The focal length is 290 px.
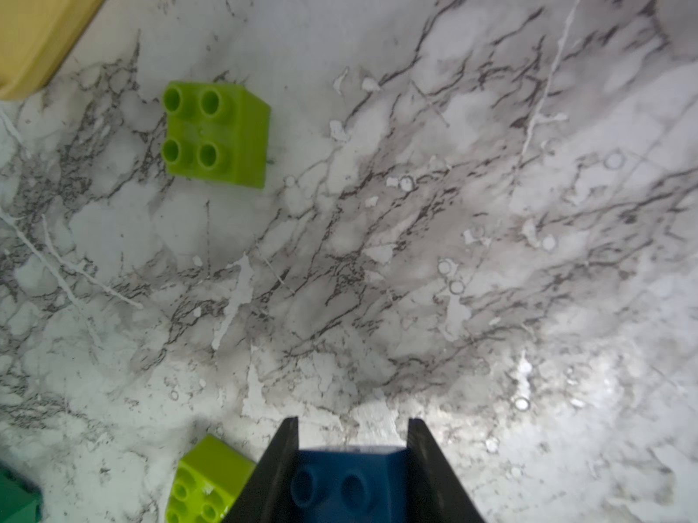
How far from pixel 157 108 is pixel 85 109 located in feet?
0.135

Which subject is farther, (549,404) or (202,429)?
(202,429)

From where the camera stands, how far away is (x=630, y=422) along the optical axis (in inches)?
3.78

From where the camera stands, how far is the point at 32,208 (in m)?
0.154

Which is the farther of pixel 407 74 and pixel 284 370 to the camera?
pixel 284 370

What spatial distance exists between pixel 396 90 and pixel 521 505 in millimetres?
149

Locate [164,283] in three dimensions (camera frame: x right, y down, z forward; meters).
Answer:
(-0.087, 0.010, 0.138)

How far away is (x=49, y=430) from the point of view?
0.176 meters

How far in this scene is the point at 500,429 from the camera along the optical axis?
0.107 meters

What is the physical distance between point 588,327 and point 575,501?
61mm

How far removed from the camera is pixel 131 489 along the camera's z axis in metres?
0.164

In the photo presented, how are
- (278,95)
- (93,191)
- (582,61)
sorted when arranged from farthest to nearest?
(93,191), (278,95), (582,61)

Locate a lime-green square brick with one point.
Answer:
(206, 480)

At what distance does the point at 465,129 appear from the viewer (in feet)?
0.318

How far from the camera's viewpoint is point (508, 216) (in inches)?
3.83

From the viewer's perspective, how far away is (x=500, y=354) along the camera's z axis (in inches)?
4.08

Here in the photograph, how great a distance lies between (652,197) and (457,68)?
0.224 feet

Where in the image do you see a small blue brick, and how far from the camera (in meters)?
(347, 480), 0.069 meters

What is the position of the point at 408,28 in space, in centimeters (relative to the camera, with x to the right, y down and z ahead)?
(1.9, -7.1, 9.7)
